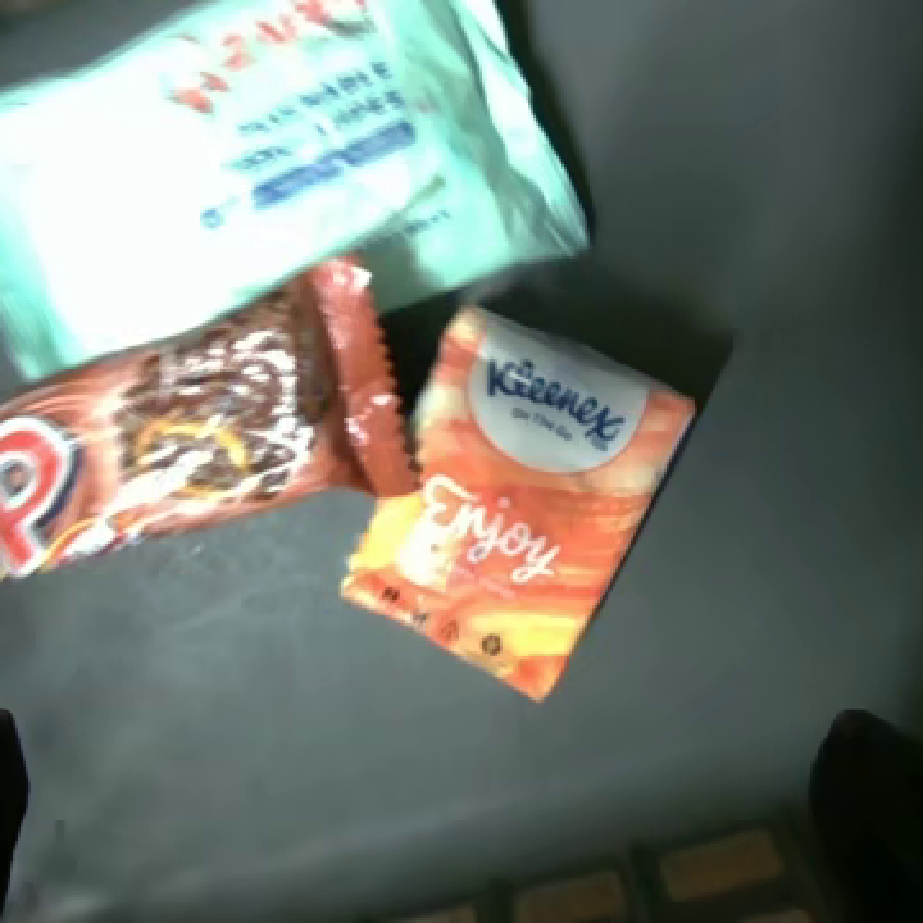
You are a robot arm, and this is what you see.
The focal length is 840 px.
Stitching this image onto the left end of a panorama, would the pale green wipes packet at (x=293, y=132) sit nearer the stitch line than the far edge?
Answer:
No.
Which way would a fan aimed from the orange packet at (x=549, y=432) at the pale green wipes packet at (x=293, y=132) push the air, left or right as seen by the camera?
Answer:
Left.
After a quarter turn clockwise of the image, which of the pale green wipes packet at (x=293, y=132) or the orange packet at (x=549, y=432) lies closer to the left edge?
Answer:
The orange packet.
